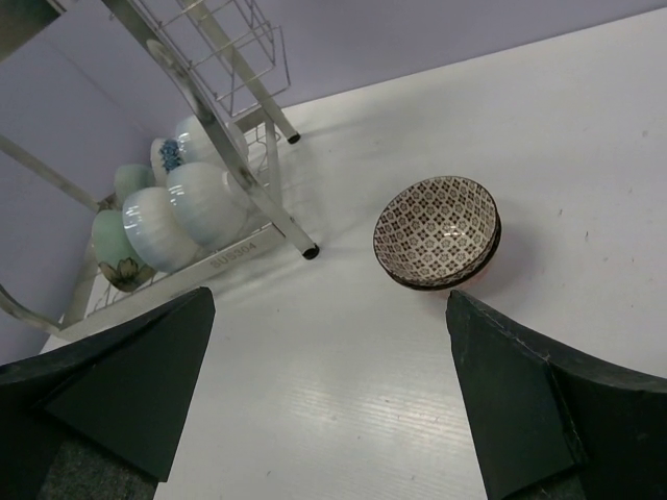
Euclidean the surface at x=228, y=400–the surface at x=110, y=397 ... 416 mm
spatial distance the surface at x=21, y=98 to the surface at x=493, y=124 ... 829 mm
additional distance the surface at x=75, y=176 beyond the surface at x=493, y=124 ... 315 mm
less depth (the surface at x=394, y=209 vs the surface at x=45, y=308) ... the surface at x=394, y=209
